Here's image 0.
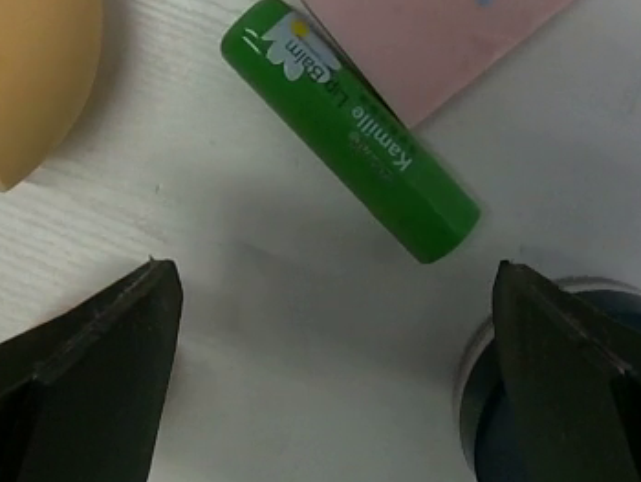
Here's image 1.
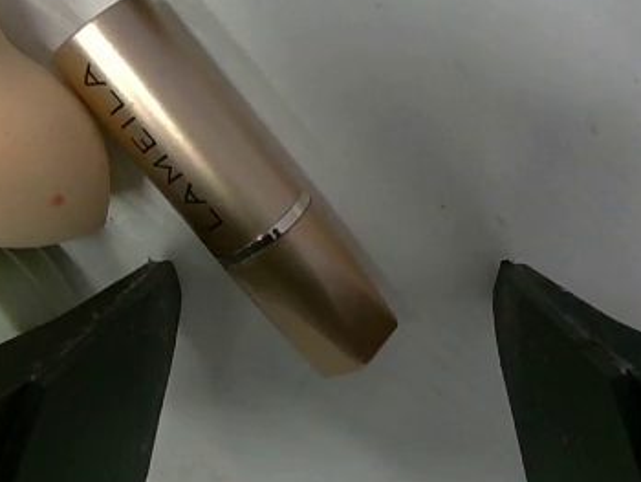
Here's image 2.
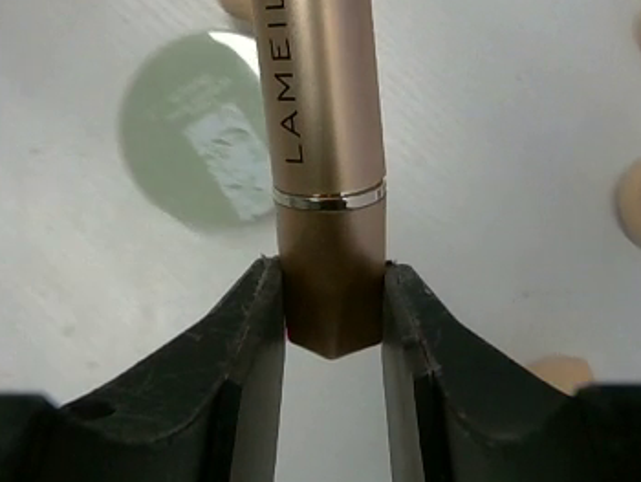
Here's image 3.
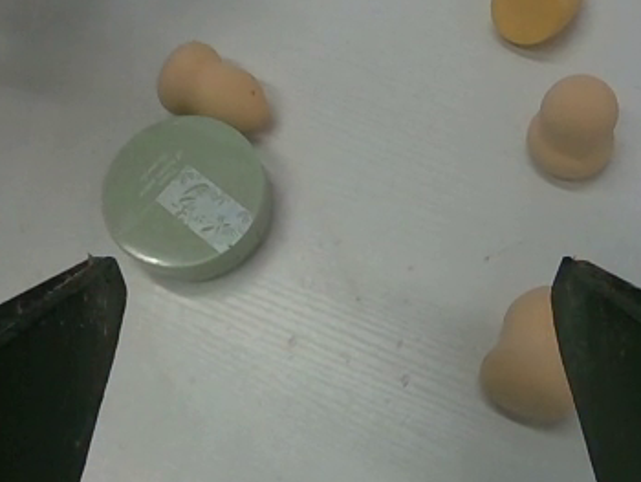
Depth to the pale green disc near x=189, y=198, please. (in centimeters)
32.9 cm
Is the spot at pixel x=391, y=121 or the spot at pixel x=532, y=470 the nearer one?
the spot at pixel x=532, y=470
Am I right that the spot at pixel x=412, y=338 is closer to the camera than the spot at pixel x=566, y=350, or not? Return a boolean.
false
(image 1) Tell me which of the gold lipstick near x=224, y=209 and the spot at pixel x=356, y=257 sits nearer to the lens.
the gold lipstick near x=224, y=209
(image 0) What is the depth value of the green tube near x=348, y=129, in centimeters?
15.3 cm
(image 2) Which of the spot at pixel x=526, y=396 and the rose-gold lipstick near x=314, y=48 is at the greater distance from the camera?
the rose-gold lipstick near x=314, y=48
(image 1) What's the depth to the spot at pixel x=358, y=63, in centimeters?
13.4 cm
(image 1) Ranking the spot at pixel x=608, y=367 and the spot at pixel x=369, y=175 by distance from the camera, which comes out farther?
the spot at pixel x=369, y=175
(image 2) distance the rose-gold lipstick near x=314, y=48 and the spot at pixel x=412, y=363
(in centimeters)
5.6 cm
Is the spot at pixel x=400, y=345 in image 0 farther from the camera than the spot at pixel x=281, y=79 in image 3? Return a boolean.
false
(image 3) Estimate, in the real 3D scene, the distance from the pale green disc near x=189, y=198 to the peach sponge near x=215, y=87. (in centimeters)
5.6 cm
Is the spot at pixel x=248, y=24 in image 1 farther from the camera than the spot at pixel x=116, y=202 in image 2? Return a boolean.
false
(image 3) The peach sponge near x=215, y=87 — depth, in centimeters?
34.0 cm
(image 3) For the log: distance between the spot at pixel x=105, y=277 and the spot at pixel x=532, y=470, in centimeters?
22.6 cm
